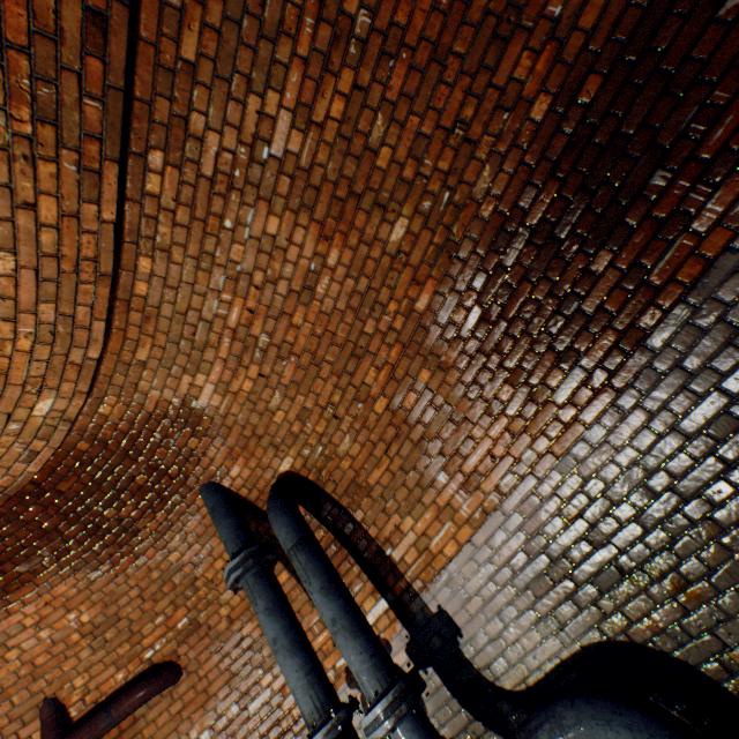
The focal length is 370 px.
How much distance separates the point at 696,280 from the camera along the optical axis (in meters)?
1.81

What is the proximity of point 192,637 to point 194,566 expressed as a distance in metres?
0.70

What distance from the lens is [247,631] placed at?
3709 millimetres

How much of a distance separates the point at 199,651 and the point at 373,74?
16.8ft

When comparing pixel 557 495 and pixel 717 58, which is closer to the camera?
pixel 717 58

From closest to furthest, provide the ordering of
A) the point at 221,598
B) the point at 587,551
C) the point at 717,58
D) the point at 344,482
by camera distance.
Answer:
the point at 717,58 → the point at 587,551 → the point at 344,482 → the point at 221,598

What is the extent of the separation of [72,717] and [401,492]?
3.75 metres

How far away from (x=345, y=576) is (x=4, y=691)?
3.22 m

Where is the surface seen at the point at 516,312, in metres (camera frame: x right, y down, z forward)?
(0.95, -0.37, 2.38)

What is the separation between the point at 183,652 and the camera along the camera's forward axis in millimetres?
3715

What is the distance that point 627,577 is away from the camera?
6.99 feet

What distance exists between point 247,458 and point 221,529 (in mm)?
649

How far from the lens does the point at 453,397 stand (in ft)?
9.06

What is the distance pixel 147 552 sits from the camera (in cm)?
369

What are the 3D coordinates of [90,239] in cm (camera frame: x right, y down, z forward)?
(-167, -78, 221)

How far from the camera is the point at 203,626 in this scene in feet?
12.3

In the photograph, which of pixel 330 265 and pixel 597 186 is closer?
pixel 597 186

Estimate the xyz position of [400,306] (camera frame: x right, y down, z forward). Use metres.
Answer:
(0.23, -0.47, 2.76)

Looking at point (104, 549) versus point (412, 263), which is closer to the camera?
point (412, 263)

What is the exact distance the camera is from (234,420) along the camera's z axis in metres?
3.41

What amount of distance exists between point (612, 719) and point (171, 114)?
3.93 m

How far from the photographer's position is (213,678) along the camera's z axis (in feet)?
11.9

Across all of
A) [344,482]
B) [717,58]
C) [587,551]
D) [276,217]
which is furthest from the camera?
[344,482]
